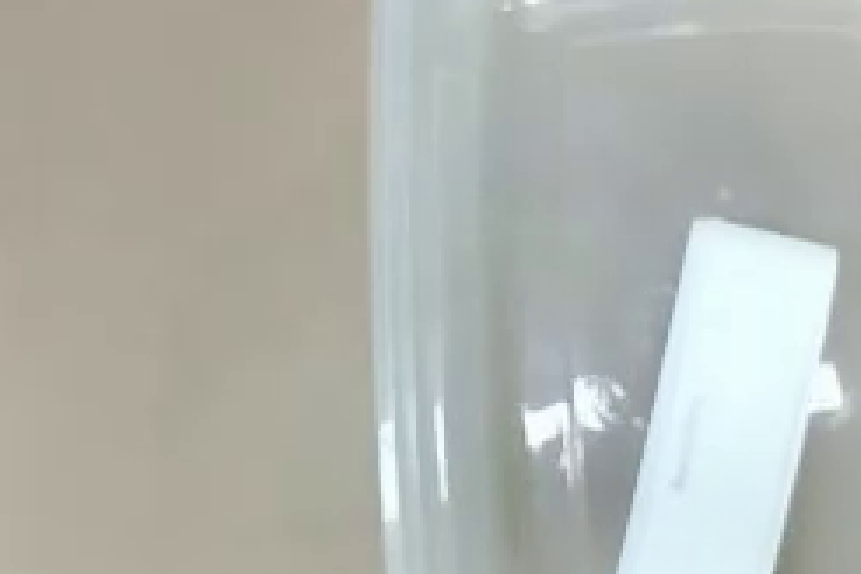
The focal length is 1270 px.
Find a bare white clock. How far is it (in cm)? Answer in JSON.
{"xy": [729, 432], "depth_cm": 38.6}
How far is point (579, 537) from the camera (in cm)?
46.4
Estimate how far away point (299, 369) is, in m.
0.48
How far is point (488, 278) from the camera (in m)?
0.46
